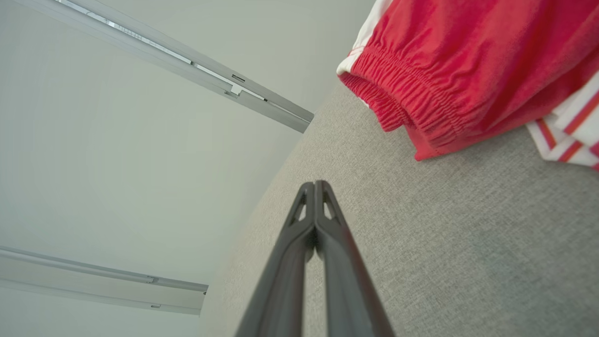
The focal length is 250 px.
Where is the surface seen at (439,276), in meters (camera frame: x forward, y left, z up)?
(0.140, -0.082, -0.063)

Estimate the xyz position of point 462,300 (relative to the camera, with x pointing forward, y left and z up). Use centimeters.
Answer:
(12.6, -8.7, -7.0)

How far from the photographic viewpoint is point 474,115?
113mm

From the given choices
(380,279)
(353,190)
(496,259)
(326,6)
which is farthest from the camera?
(326,6)

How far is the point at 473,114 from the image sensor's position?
0.113 metres

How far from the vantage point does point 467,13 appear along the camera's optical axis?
112mm

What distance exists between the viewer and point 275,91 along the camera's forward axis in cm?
70.1

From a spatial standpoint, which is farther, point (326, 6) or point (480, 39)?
point (326, 6)

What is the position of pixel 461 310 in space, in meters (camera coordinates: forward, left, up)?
(0.125, -0.086, -0.075)

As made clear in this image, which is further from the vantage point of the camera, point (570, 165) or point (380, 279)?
point (380, 279)

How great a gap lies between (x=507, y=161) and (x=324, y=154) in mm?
201

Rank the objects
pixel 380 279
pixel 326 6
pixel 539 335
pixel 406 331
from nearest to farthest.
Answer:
pixel 539 335, pixel 406 331, pixel 380 279, pixel 326 6

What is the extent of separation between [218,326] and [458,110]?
0.513 meters

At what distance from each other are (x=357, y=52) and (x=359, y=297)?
0.154 m

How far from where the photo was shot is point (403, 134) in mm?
202

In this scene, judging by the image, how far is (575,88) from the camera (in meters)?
0.097

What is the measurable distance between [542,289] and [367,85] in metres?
0.149

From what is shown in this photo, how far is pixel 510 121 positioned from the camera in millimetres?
121

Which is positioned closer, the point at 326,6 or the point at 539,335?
the point at 539,335

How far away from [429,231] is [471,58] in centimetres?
10.1

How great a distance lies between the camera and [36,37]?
0.491 metres

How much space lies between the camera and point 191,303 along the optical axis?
1142 mm

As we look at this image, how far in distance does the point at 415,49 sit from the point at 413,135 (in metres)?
0.066
